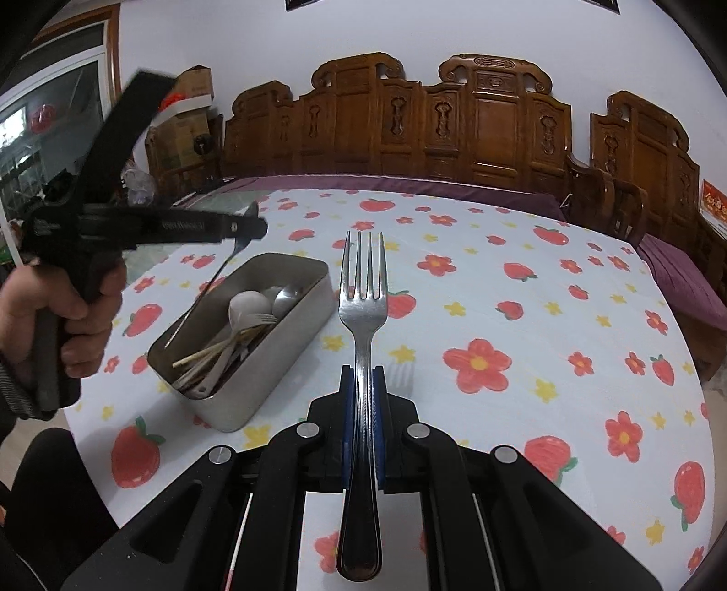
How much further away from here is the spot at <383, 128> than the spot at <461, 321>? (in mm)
Approx. 900 mm.
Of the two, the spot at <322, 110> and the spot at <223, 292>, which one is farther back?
The spot at <322, 110>.
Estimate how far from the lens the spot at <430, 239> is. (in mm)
Approx. 461 mm.
